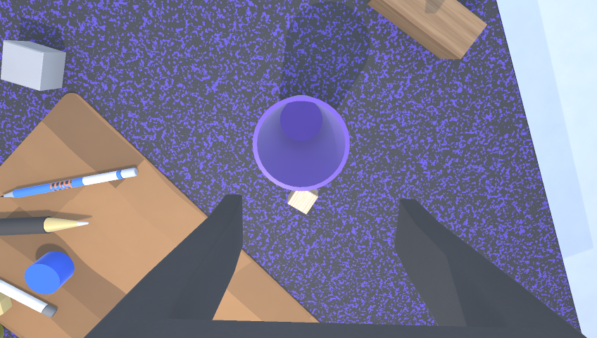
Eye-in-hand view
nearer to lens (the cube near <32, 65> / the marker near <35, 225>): The cube.
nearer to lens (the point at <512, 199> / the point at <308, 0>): The point at <308, 0>.
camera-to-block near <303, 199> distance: 36 centimeters.
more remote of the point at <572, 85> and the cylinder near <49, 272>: The point at <572, 85>.
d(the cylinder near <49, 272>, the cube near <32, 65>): 20 centimeters.
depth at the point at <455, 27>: 29 centimeters.
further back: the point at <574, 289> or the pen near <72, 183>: The point at <574, 289>.
